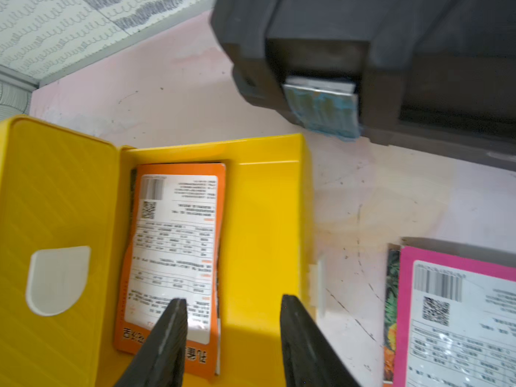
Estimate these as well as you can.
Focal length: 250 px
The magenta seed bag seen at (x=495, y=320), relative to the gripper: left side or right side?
Right
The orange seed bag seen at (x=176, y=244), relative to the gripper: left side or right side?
Left
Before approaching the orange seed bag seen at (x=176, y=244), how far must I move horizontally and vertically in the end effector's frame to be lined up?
Left 2.2 in and down 3.2 in
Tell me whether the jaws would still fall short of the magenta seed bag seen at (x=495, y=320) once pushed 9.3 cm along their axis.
No
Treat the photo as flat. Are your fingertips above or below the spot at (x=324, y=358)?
Above
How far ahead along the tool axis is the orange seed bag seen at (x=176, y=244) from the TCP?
4.8 in
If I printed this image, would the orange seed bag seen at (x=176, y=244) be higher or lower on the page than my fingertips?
Higher
